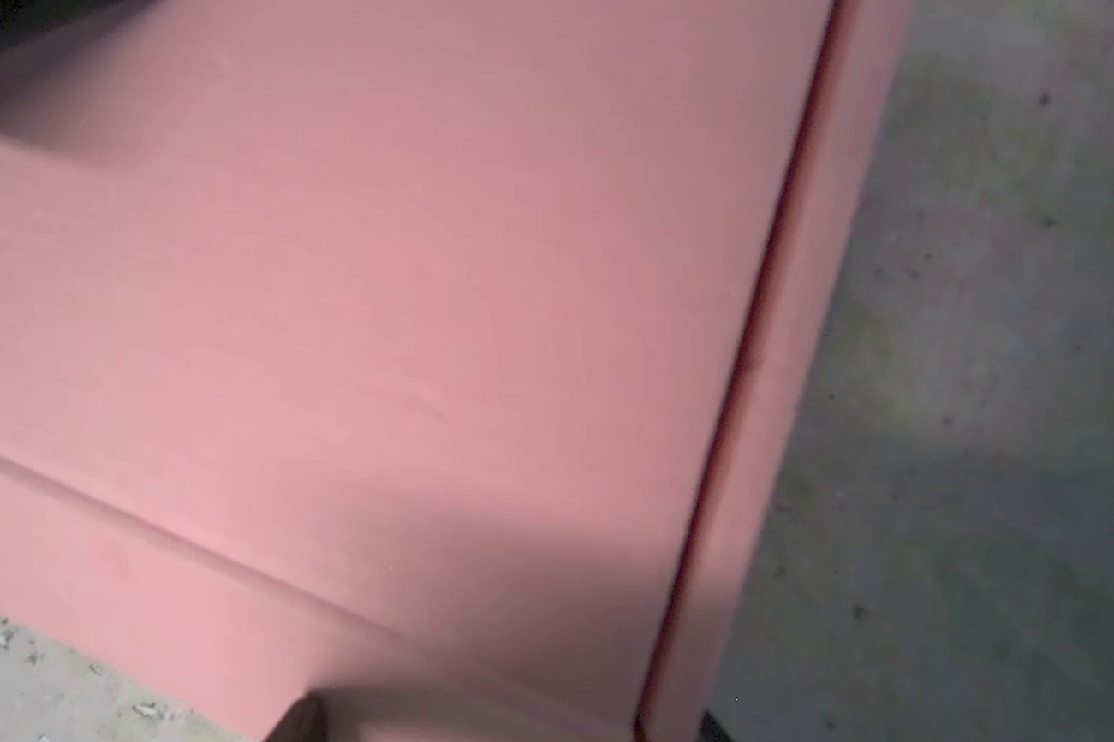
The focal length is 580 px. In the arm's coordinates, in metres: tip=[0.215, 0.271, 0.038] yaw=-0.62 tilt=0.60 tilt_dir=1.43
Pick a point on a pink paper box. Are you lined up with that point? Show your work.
Pink paper box: at (377, 241)
Going straight down, the gripper lands at: (479, 723)
Gap right in the image ≈ -0.008 m
Gap up in the image ≈ 0.069 m
Image right, in the arm's axes = (cos(yaw), sin(yaw)) = (cos(-0.62), sin(-0.62)) = (0.814, -0.581)
Image up, in the arm's axes = (-sin(yaw), cos(yaw)) = (0.581, 0.814)
Move = gap right * image right + gap up * image up = -0.008 * (0.814, -0.581) + 0.069 * (0.581, 0.814) = (0.034, 0.061) m
Goal = tip + move = (0.215, 0.271) + (0.034, 0.061) = (0.249, 0.332) m
Distance to move = sqrt(0.034^2 + 0.061^2) = 0.070 m
Lined up (within 0.02 m)? 0.070 >= 0.02, so no
